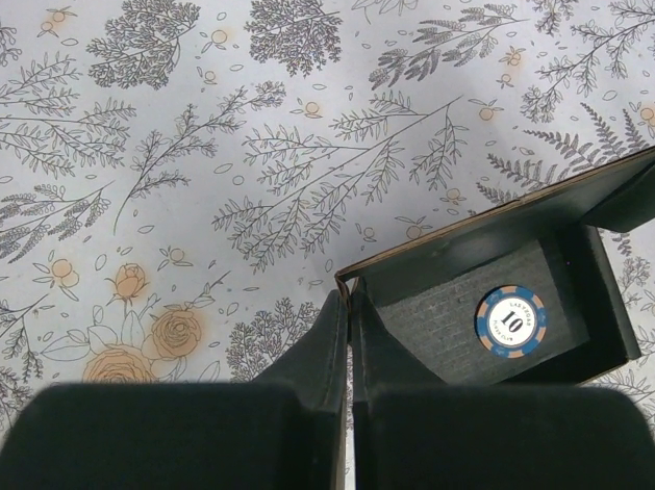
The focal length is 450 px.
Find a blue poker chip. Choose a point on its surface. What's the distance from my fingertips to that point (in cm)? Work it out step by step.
Where the fingertips would meet: at (353, 301), depth ~ 14.9 cm
Blue poker chip: at (509, 317), depth ~ 24.4 cm
Ahead = object depth - fingertip depth = 24.4 - 14.9 = 9.5 cm
Right of the fingertips ~ 8.4 cm
Down from the fingertips ~ 2.1 cm
Total distance = sqrt(ahead**2 + right**2 + down**2) = sqrt(9.5**2 + 8.4**2 + 2.1**2) = 12.9 cm
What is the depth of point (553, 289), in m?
0.250
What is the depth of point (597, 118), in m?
0.282
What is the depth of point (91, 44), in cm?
26.5
